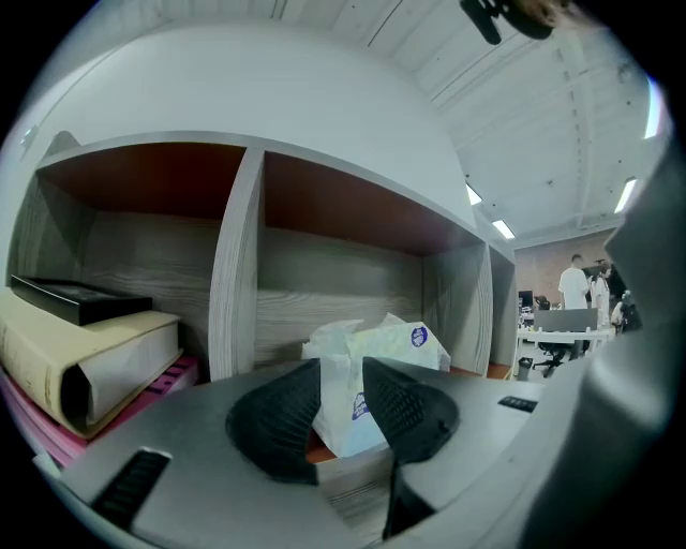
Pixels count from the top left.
Query: depth of point (420, 197)
[centimetres] Format: JSON
Result: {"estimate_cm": 13.6}
Query: I want to know how far the blue label at (418, 338) is from the camera. [centimetres] Format: JSON
Result: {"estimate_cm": 15.3}
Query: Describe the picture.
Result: A gripper reaches toward a white and pale yellow plastic package in a grey wooden shelf, with books on the left and people in a room in the background.
Query: Please report the distance between the lens and point (339, 210). [centimetres] Format: JSON
Result: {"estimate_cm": 15.9}
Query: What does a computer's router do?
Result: A router passes data between networks, such as a home network and the internet.
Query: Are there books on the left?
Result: Yes, on the left side.
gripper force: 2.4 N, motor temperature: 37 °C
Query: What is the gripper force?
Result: The gripper force is 2.4 N.
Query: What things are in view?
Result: Shelf, books, black frame-like object, plastic package, gripper, people, ceiling lights
